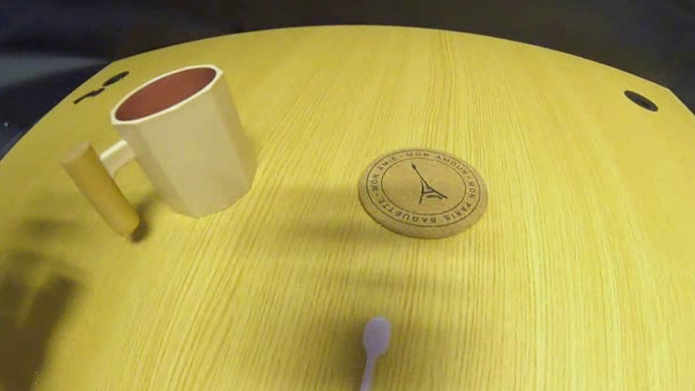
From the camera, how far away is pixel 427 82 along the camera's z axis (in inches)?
15.57

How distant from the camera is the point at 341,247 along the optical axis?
23.5cm

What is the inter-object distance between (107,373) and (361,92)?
1.226 feet

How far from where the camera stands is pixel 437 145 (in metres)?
0.305

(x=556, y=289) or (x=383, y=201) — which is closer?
(x=556, y=289)

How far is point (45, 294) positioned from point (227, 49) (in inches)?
19.44

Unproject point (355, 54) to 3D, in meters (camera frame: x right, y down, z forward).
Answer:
(0.010, -0.221, 0.464)

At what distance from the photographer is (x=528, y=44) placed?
508 mm

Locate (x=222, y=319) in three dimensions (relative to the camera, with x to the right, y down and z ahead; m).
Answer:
(-0.078, 0.083, 0.202)

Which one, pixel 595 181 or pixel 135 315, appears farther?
pixel 595 181

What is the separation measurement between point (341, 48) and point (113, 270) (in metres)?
0.425

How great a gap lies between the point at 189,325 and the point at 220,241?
0.241ft

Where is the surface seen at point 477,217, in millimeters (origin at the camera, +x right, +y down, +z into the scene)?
(90, 14, 241)

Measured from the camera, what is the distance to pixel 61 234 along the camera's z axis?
0.290m

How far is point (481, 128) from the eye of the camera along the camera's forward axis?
1.061ft

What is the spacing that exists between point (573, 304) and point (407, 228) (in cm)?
12.3

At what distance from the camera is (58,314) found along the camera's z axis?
0.719ft

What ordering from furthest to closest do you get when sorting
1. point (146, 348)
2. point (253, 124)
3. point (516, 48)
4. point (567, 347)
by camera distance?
point (516, 48) → point (253, 124) → point (146, 348) → point (567, 347)

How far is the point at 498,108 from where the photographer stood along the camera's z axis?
13.81 inches

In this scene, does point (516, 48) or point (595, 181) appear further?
point (516, 48)

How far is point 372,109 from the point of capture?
0.358m

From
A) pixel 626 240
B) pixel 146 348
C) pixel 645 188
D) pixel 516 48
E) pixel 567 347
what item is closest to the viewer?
pixel 567 347

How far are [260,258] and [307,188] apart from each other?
2.96 inches
